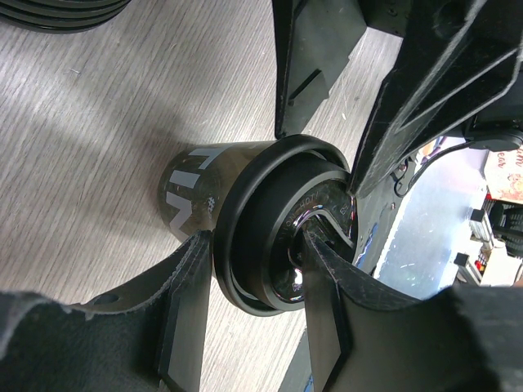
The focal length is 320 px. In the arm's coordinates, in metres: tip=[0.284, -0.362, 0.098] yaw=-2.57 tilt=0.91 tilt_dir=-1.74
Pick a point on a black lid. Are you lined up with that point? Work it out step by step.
Black lid: pixel (261, 237)
Where the gripper would land, going straight down: (255, 237)
Offset right in the picture ~ -0.013 m
Offset up in the picture ~ 0.009 m
Picture right, in the arm's axes = (cos(yaw), sin(yaw)) = (cos(-2.57), sin(-2.57)) = (-0.841, -0.541)
Picture up, in the arm's axes = (-sin(yaw), cos(yaw)) = (0.541, -0.841)
Move = offset right * picture right + offset up * picture up = -0.013 * (-0.841, -0.541) + 0.009 * (0.541, -0.841) = (0.016, -0.001) m
New position = tip + move = (0.284, -0.362) + (0.016, -0.001) = (0.300, -0.363) m
Length of the move = sqrt(0.016**2 + (-0.001)**2) = 0.016 m
Lined up (within 0.02 m)? 0.016 < 0.02, so yes
